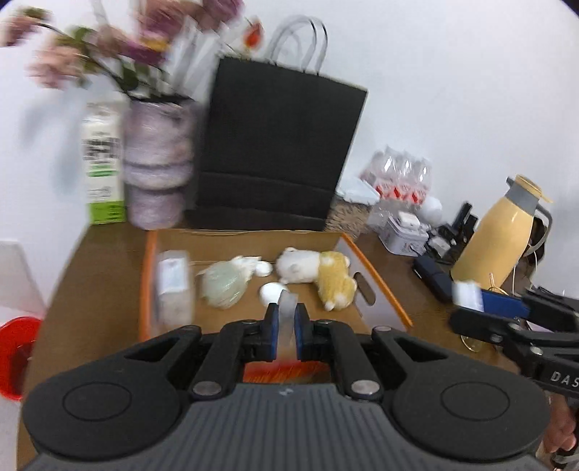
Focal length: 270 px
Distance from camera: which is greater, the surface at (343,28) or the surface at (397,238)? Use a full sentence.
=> For the surface at (343,28) versus the surface at (397,238), the deeper object is the surface at (397,238).
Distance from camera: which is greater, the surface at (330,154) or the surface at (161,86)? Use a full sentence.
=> For the surface at (330,154) versus the surface at (161,86), the deeper object is the surface at (330,154).
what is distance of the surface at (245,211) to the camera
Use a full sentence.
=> The distance from the camera to the surface at (245,211) is 19.2 inches.
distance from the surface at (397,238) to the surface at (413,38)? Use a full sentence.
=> A straight line from the surface at (397,238) to the surface at (413,38) would be 18.8 inches long.
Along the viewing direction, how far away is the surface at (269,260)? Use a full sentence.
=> The range from the camera to the surface at (269,260) is 18.0 inches.
